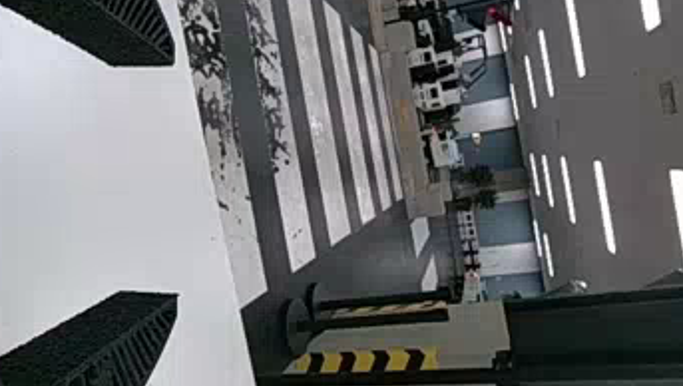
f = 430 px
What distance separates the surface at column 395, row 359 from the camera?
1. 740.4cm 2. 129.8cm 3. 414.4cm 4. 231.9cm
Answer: 4.
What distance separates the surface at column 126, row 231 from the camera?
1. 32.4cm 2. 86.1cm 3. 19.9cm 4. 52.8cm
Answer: 4.
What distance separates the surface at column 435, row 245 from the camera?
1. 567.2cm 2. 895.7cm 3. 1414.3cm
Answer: 2.
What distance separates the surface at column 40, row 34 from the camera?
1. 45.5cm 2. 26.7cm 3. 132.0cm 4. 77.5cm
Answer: 1.
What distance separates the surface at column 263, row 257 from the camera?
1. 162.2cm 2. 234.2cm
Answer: 2.
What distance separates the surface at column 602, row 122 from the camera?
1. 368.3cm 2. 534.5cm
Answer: 2.
